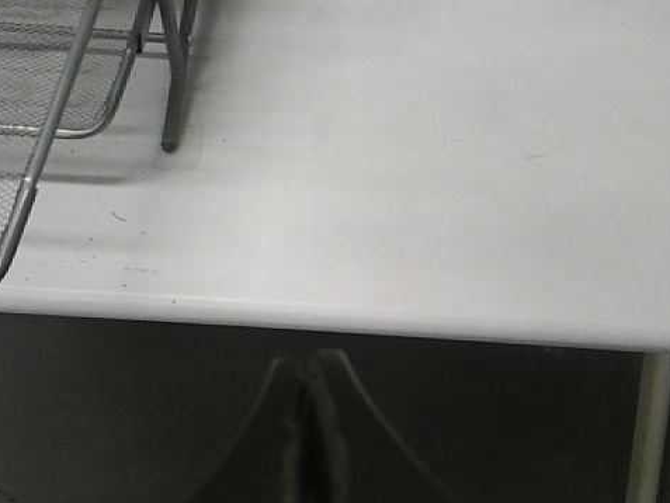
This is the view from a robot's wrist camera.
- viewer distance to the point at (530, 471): 100.0cm
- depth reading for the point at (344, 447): 8.4cm
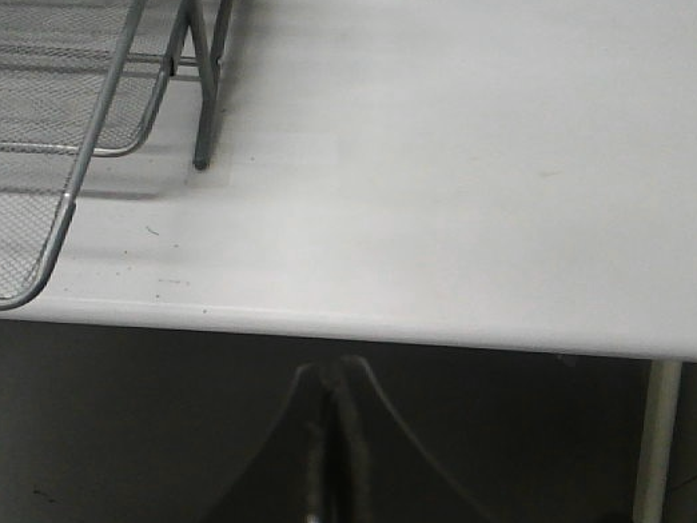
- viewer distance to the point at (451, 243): 43.0cm
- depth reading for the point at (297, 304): 40.7cm
